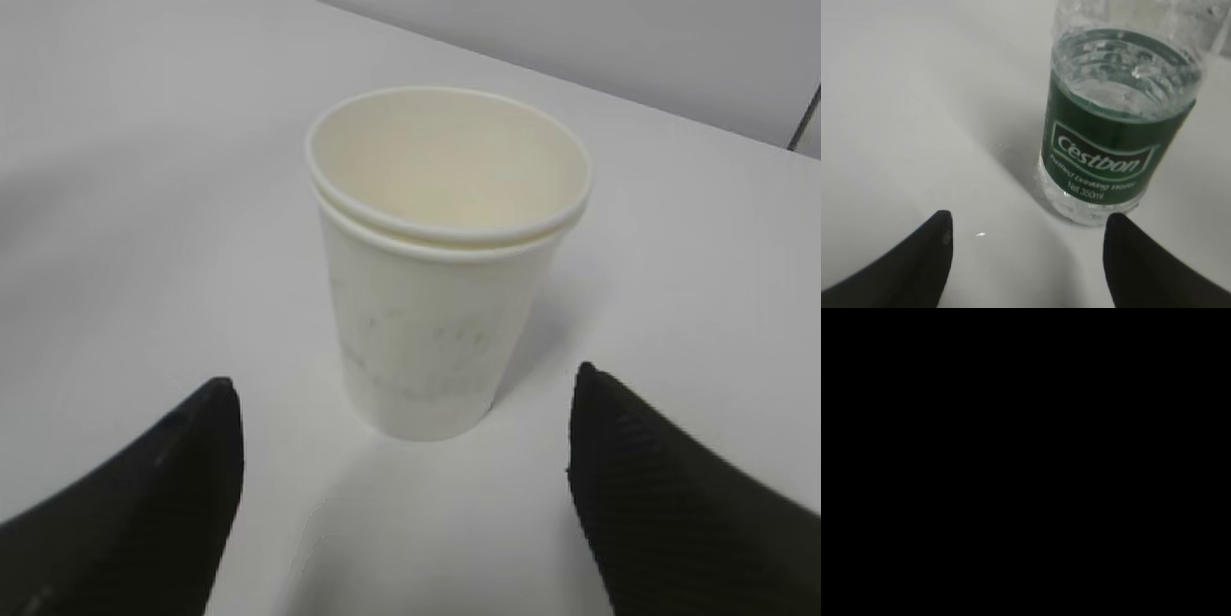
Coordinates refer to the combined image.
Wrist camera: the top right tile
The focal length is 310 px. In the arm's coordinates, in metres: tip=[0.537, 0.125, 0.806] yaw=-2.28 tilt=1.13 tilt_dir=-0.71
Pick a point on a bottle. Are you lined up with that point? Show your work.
Bottle: at (1116, 128)
Going straight down, the gripper lands at: (1030, 271)
Offset right in the picture: about 0.029 m
Offset up in the picture: about 0.020 m
Picture right, in the arm's axes = (cos(yaw), sin(yaw)) = (cos(-2.28), sin(-2.28)) = (-0.651, -0.759)
Picture up, in the arm's axes = (-sin(yaw), cos(yaw)) = (0.759, -0.651)
Move = offset right * picture right + offset up * picture up = 0.029 * (-0.651, -0.759) + 0.020 * (0.759, -0.651) = (-0.004, -0.035) m
Goal = tip + move = (0.537, 0.125) + (-0.004, -0.035) = (0.533, 0.090) m
Length of the move = sqrt((-0.004)^2 + (-0.035)^2) = 0.035 m
Lined up (within 0.02 m)? 0.035 >= 0.02, so no
